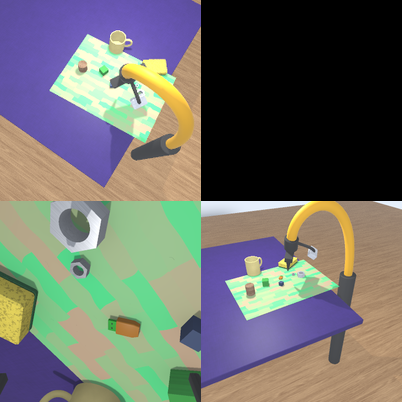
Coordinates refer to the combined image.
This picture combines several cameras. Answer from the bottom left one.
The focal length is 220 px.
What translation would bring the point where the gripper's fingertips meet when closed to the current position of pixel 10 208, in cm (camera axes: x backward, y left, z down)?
(-7.1, 7.6, -12.3)

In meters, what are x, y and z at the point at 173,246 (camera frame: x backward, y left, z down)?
(-0.170, -0.055, -0.042)

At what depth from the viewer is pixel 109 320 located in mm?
231

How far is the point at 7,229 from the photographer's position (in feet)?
0.70

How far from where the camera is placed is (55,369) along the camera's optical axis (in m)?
0.34

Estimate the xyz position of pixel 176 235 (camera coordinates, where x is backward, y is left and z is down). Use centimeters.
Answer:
(-16.4, -5.6, -4.9)

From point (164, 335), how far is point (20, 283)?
162mm

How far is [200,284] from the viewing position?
180 mm

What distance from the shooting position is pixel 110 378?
1.000 ft

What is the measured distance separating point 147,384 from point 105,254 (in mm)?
181

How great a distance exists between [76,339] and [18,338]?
0.07 m

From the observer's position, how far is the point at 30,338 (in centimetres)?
31.4

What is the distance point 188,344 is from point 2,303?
185 millimetres

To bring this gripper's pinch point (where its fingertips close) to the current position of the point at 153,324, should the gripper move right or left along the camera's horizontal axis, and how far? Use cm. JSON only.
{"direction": "right", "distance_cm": 5.4}

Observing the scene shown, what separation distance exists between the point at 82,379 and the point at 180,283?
0.22 metres

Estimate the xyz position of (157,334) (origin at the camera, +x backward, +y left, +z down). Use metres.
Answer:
(-0.229, -0.059, 0.034)

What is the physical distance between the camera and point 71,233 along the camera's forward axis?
0.18 m

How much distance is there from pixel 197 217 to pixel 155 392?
225 mm

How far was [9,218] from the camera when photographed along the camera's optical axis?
0.676ft

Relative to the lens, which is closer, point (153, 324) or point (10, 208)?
point (10, 208)

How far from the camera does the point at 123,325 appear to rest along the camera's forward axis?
0.23m
